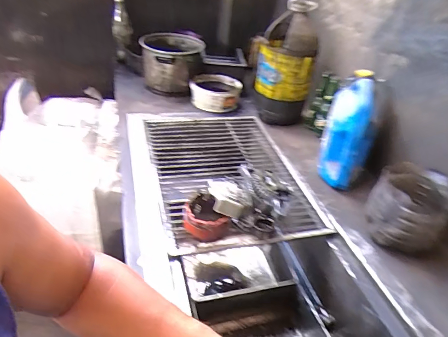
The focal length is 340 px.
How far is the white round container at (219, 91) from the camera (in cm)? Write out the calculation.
Edges: (189, 87), (243, 87)
Actual span ≈ 21.3 cm
Apparent span = 243 - 189 = 54 px
Distance from the camera = focal length × actual span / apparent span = 340 × 21.3 / 54 = 134.1 cm
